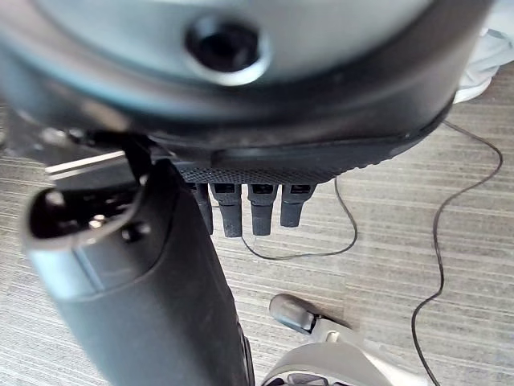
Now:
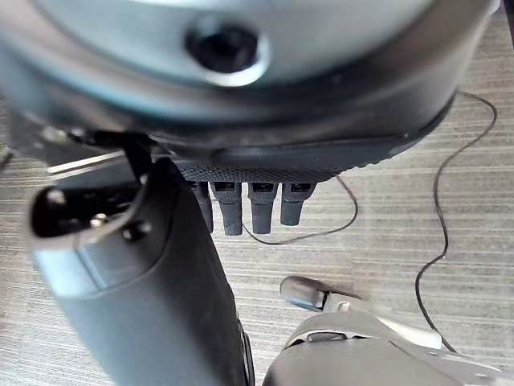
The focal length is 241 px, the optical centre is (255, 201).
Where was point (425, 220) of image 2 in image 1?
[422, 255]
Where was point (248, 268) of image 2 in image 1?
[240, 280]
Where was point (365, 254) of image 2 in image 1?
[359, 281]
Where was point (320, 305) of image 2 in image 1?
[308, 327]
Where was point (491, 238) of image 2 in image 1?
[485, 281]
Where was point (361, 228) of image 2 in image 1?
[358, 254]
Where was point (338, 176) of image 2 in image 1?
[341, 199]
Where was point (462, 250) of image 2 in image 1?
[455, 289]
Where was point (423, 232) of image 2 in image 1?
[419, 267]
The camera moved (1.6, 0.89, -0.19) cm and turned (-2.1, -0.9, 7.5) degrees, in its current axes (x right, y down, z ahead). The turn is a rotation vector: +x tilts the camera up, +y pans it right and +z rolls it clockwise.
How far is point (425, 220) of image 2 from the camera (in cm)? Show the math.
Match in image 1: (422, 255)
Lens distortion: small
Corrected for the turn = (422, 255) rotated by (2.1, 0.9, -7.5) degrees = (432, 224)
Shift in x = 432 - 425 = 7 px, too small to triangulate
Depth by eye ≈ 60.1 cm
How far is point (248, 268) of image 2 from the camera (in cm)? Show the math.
Match in image 1: (240, 280)
Lens distortion: small
Corrected for the turn = (240, 280) rotated by (2.1, 0.9, -7.5) degrees = (254, 271)
Shift in x = 254 - 248 = 6 px, too small to triangulate
Depth by eye ≈ 68.3 cm
